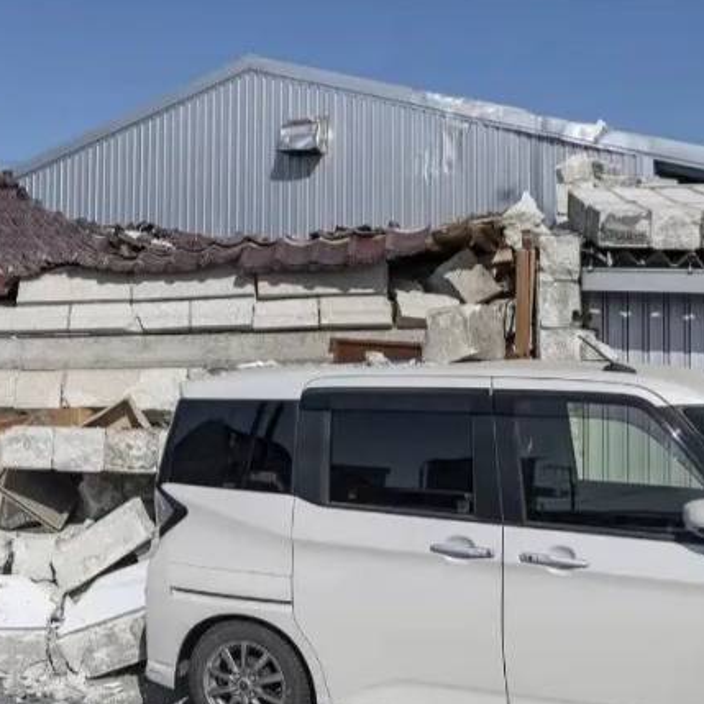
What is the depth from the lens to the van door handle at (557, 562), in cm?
526.6
